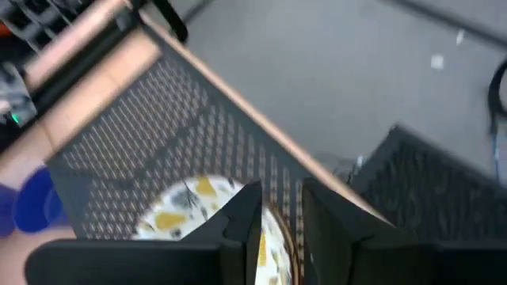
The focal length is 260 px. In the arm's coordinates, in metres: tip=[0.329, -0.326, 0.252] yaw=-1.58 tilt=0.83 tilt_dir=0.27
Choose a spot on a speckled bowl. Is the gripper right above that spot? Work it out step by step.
Speckled bowl: at (186, 214)
Spot straight below the gripper: (307, 221)
Gap right in the image ≈ -0.110 m
Gap up in the image ≈ 0.010 m
Image right, in the arm's axes = (cos(yaw), sin(yaw)) = (cos(-1.58), sin(-1.58)) = (-0.009, -1.000)
Image up, in the arm's axes = (-sin(yaw), cos(yaw)) = (1.000, -0.009)
Move = gap right * image right + gap up * image up = -0.110 * (-0.009, -1.000) + 0.010 * (1.000, -0.009) = (0.011, 0.110) m
Target = tip + move = (0.329, -0.326) + (0.011, 0.110) = (0.340, -0.216) m
Distance to move = sqrt(0.011^2 + 0.110^2) = 0.111 m
Lined up (within 0.02 m)? 0.111 >= 0.02, so no
